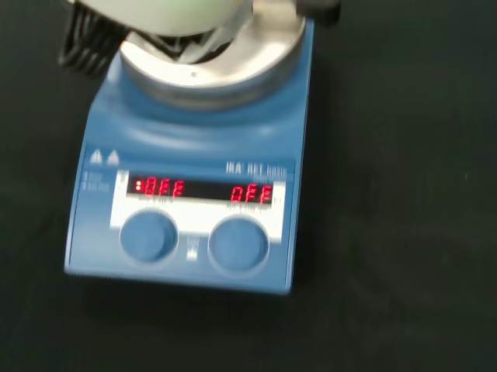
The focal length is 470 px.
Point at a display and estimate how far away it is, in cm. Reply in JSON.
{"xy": [140, 185], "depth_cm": 34.0}
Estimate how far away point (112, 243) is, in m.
0.330
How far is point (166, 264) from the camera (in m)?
0.322
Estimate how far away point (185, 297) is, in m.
0.345
